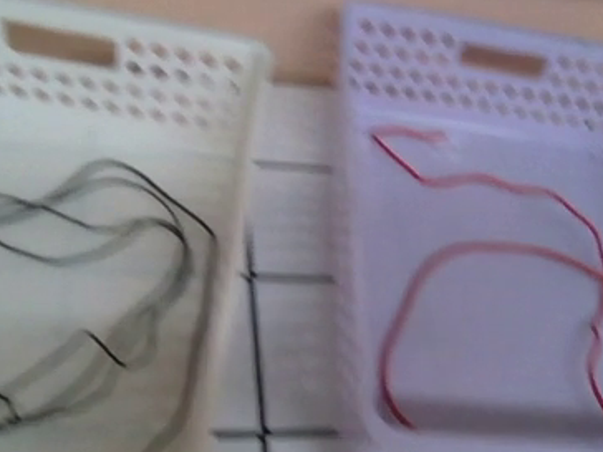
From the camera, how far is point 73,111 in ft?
1.42

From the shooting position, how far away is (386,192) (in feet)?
1.47

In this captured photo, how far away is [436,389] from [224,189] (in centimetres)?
18.1

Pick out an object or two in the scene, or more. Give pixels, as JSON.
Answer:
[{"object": "black cables", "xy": [98, 196]}]

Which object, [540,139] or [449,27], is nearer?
[449,27]

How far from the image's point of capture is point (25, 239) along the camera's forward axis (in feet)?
1.20

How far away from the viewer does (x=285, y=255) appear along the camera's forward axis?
1.300 feet

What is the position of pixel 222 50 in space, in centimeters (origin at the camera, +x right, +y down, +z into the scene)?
(-4.7, -10.4, 40.3)

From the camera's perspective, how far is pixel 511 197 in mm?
468

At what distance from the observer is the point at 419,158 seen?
1.581 ft

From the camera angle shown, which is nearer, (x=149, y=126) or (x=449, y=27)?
(x=149, y=126)

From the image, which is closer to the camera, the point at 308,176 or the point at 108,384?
the point at 108,384

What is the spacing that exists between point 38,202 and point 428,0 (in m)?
0.31

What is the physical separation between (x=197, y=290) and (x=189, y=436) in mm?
91

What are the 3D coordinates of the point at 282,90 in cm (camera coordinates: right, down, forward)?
(-1.5, -10.4, 51.9)

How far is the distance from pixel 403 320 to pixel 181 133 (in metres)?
0.19

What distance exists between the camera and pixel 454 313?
383 millimetres

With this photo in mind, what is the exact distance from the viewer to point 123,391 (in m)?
0.31
